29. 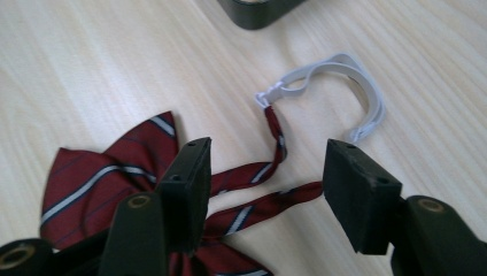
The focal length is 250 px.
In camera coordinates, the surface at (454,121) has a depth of 6.1 inches.
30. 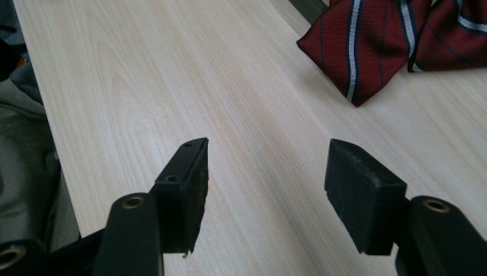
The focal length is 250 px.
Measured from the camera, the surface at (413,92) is 6.6 inches away.
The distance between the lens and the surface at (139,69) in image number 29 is 6.7 inches.
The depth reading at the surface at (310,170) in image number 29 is 6.2 inches.
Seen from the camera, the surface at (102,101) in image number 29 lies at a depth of 6.7 inches.
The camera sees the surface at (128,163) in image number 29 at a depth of 6.2 inches.
